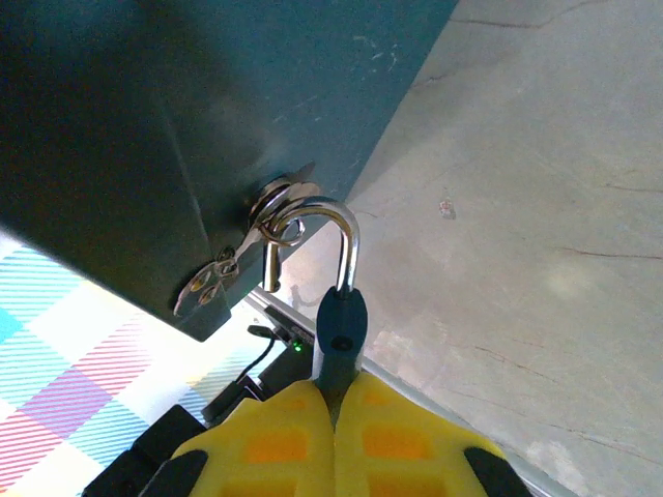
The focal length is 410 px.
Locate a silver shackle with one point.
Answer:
(346,238)

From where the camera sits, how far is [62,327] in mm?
583

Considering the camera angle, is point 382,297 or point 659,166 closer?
point 659,166

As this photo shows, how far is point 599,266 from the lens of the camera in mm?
89

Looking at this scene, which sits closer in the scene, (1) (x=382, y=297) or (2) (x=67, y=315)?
(1) (x=382, y=297)

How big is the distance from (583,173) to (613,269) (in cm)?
2.5

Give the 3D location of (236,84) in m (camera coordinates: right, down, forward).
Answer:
(-0.012, -0.022, 0.054)

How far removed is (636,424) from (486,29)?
0.385 feet

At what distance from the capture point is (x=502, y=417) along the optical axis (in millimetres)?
188

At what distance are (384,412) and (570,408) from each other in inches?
3.92

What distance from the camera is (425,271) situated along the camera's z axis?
0.150 metres

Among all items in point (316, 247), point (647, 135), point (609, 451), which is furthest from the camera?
point (316, 247)

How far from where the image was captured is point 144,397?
0.663 m

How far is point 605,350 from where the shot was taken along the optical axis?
105 millimetres

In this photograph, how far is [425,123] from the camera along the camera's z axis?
0.325ft

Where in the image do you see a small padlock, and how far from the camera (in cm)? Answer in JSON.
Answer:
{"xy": [343, 325], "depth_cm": 8.7}

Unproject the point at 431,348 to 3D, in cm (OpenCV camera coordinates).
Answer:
(5.1, 4.8, 19.7)

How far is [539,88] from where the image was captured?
72 mm

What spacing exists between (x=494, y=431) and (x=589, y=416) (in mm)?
85
